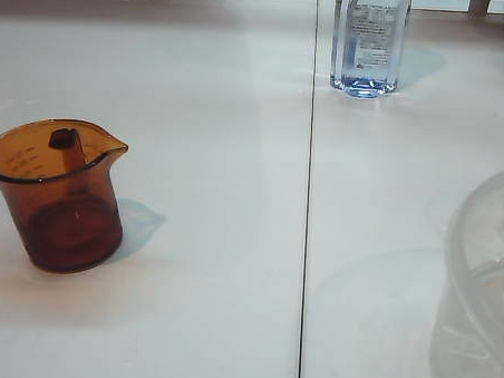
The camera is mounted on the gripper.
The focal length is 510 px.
Question: how wide would u say the amber cup is
Options: 65 millimeters | 126 millimeters
Answer: 65 millimeters

